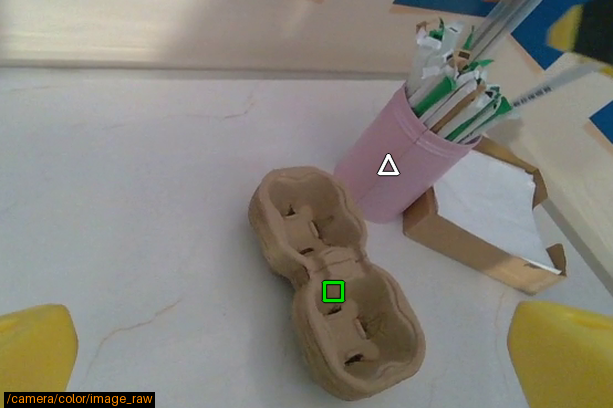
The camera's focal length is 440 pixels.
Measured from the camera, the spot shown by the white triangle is 48.4 centimeters away.
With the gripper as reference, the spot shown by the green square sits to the right.
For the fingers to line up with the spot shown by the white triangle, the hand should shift 11.2 centimeters to the right.
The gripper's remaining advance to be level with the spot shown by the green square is 23.4 centimeters.
